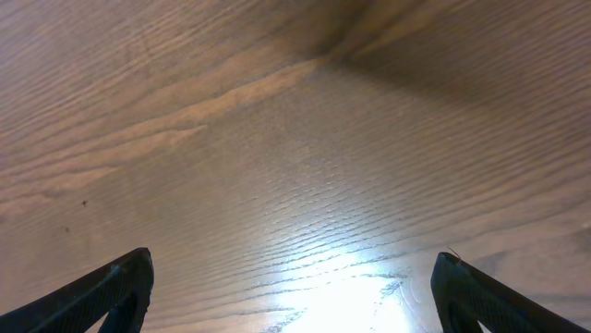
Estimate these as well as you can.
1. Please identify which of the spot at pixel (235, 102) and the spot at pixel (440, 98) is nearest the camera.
The spot at pixel (440, 98)
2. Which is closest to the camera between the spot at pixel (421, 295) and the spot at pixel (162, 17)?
The spot at pixel (421, 295)
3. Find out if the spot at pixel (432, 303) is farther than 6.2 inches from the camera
Yep
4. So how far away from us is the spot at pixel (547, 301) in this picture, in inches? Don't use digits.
Nine inches
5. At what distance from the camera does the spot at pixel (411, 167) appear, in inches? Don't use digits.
Nine inches
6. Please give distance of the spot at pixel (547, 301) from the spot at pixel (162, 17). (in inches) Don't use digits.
Fifteen inches
